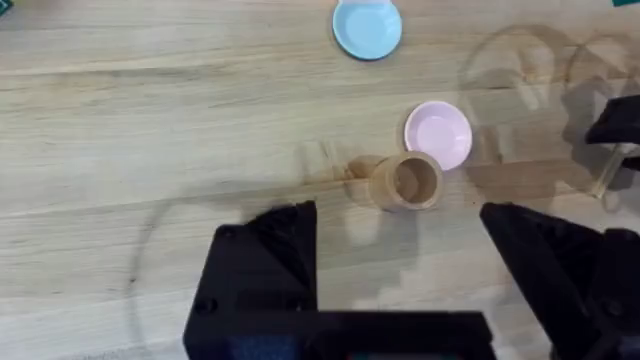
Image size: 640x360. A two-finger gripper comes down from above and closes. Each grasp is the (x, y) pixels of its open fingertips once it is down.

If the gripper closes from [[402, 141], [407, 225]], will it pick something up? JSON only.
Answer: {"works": true}

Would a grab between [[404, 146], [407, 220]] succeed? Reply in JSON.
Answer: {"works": true}

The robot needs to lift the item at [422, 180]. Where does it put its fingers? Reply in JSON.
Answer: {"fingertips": [[393, 146], [412, 220]]}

